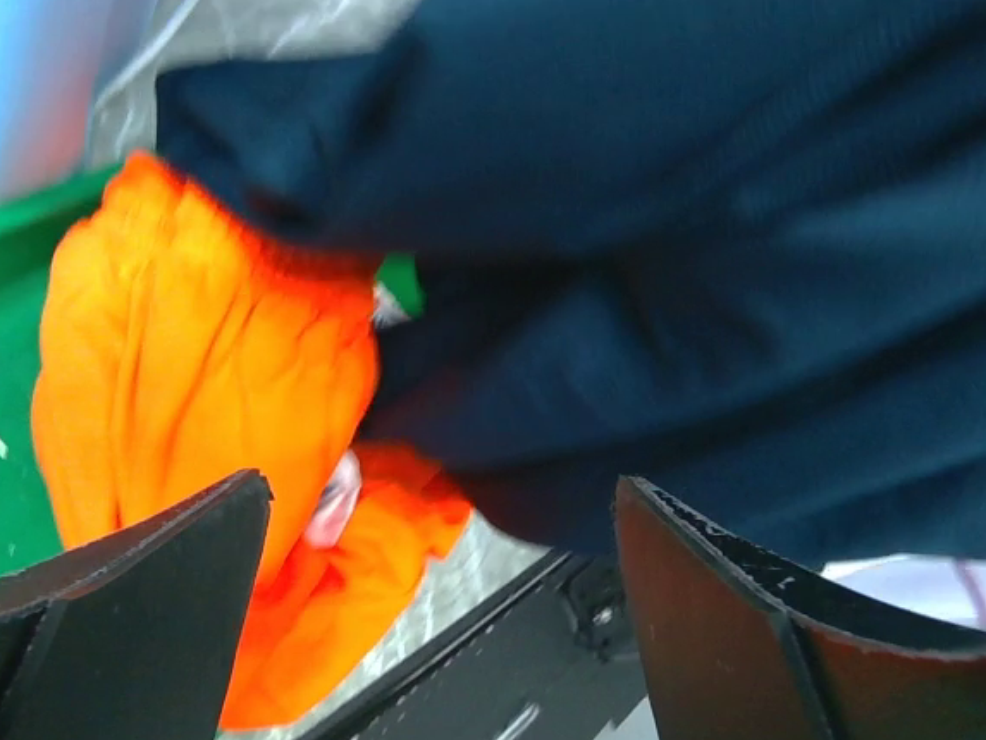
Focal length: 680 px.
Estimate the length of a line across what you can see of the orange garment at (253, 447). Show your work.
Real size ≈ 24.7 cm
Edge pixels: (67, 230), (398, 615)
Size in pixels = sqrt((398 - 67)^2 + (615 - 230)^2) = 508 px
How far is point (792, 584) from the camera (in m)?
0.087
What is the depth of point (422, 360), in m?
0.288
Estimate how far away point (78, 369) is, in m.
0.299
